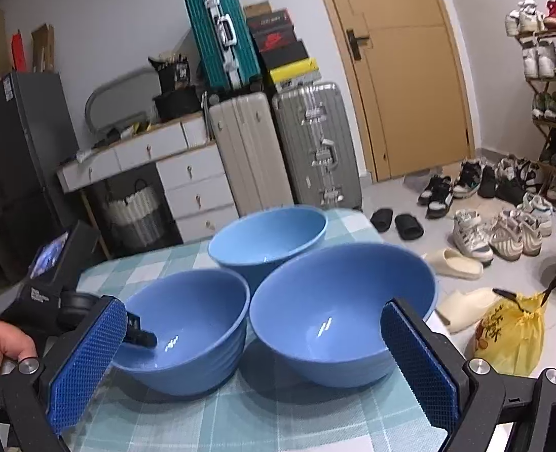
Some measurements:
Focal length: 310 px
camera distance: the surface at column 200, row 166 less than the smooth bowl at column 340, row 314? No
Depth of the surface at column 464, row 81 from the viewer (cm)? 183.0 centimeters
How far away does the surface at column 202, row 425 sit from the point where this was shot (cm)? 25.1 centimeters
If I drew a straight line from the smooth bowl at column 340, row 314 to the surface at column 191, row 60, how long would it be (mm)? 1681 millimeters
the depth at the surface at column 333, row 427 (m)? 0.226 meters
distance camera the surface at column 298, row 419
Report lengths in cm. 24.3 centimeters
